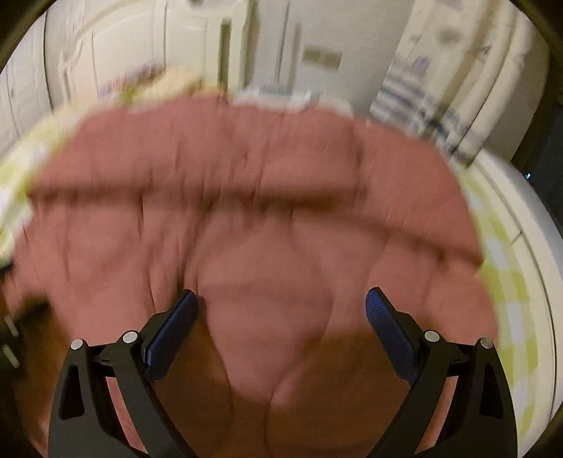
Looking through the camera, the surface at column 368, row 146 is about 7.4 inches away.
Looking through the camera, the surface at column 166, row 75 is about 27.1 inches away.
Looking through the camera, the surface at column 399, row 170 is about 6.6 inches away.
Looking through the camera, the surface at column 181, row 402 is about 2.8 inches away.
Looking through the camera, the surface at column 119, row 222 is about 5.0 inches away.
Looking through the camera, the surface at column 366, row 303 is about 4.3 inches away.
